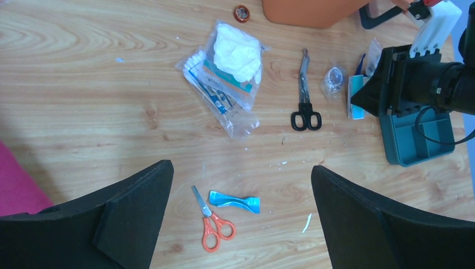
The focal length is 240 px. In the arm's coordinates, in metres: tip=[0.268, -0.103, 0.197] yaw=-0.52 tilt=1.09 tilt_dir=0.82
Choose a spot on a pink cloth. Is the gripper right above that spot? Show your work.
Pink cloth: at (23, 198)
Where the gripper would land: (182, 171)
Offset right in the picture ≈ -0.147 m
Offset up in the picture ≈ -0.029 m
Picture right, in the arm's axes = (cos(yaw), sin(yaw)) = (cos(-0.52), sin(-0.52)) = (0.868, -0.497)
Picture up, in the arm's axes = (-sin(yaw), cos(yaw)) = (0.497, 0.868)
Move = offset right × picture right + offset up × picture up = -0.147 × (0.868, -0.497) + (-0.029) × (0.497, 0.868) = (-0.142, 0.048) m
New position = tip + move = (0.268, -0.103) + (-0.142, 0.048) = (0.126, -0.055) m
Length of the move = √((-0.142)² + 0.048²) = 0.150 m
Lined up (within 0.02 m)? 0.150 ≥ 0.02, so no
